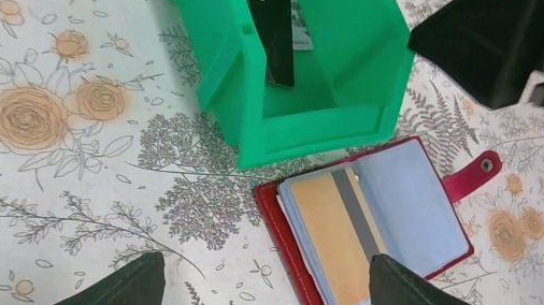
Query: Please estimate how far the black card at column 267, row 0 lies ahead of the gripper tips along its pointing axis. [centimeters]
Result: Approximately 25.9 centimeters.
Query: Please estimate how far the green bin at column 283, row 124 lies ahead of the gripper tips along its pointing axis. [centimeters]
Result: Approximately 12.7 centimeters.
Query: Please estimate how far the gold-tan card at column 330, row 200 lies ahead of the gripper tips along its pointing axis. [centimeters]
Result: Approximately 11.7 centimeters.
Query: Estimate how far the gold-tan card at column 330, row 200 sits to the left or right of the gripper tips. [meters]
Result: About 0.039 meters right.
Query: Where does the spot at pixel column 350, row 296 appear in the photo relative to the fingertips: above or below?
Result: In the photo, the spot at pixel column 350, row 296 is below the fingertips.
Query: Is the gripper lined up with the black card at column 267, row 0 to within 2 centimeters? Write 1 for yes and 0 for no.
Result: 0
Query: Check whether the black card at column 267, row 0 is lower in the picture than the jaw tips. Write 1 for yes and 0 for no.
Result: 0.
